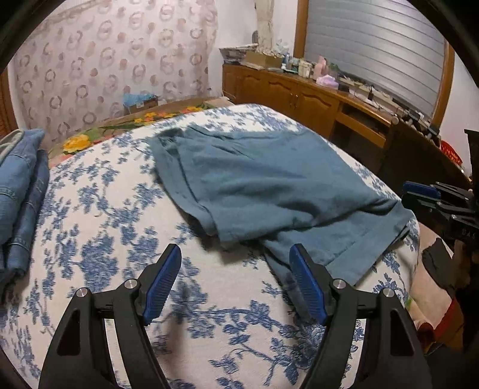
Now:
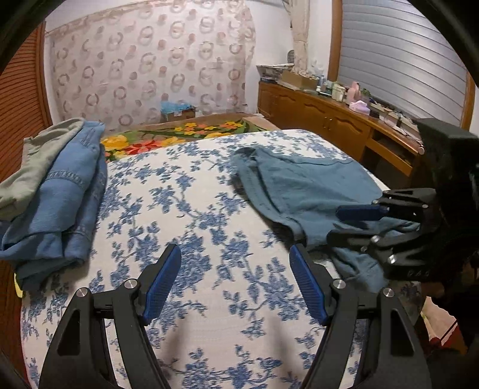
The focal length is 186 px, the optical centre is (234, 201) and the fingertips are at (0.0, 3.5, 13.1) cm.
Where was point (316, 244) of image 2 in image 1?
[235, 240]
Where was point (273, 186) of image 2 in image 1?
[193, 169]
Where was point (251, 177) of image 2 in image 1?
[169, 161]
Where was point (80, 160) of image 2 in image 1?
[13, 172]
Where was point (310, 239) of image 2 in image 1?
[223, 233]
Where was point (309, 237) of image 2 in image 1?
[221, 231]
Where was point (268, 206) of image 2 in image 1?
[185, 194]
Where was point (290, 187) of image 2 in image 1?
[213, 168]
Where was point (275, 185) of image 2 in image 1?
[195, 168]
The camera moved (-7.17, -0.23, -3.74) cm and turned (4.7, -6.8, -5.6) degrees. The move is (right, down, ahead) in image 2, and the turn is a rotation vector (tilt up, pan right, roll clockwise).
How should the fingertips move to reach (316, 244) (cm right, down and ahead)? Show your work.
Same point in image 1: (235, 240)
Lens distortion: too large to triangulate
Depth ≈ 18.0 cm
Right of the camera ≈ 8.7 cm
Down from the camera ≈ 4.6 cm
From the fingertips = (right, down, depth) − fingertips = (8.7, 4.6, 18.0) − (0.0, 3.5, 13.1) = (8.7, 1.1, 4.9) cm
Between the fingers? no
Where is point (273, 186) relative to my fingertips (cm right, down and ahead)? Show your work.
Same point in image 1: (193, 169)
Lens distortion: small
Corrected for the turn = (193, 169) rotated by (-4.7, 6.8, 5.6) degrees = (218, 182)
Shift in x = 218 − 273 = -55 px
Pixels from centre = 218 − 234 = -16 px
Depth = (focal length × move right − pixels from centre × move ahead) ÷ shift = (186 × (-7.17) − (-16) × (-3.74)) ÷ (-55) = (-1333.62 − 59.84) ÷ (-55) = -1393.46 ÷ (-55) = 25.3 cm
Right of the camera = (x − centre x) × depth ÷ focal length = (273 − 234) × 25.3 ÷ 186 = 5.3 cm
Down from the camera = (y − centre y) × depth ÷ focal length = (186 − 201) × 25.3 ÷ 186 = -2.0 cm
From the fingertips = (right, down, depth) − fingertips = (5.3, -2.0, 25.3) − (0.0, 3.5, 13.1) = (5.3, -5.5, 12.2) cm
Between the fingers? no
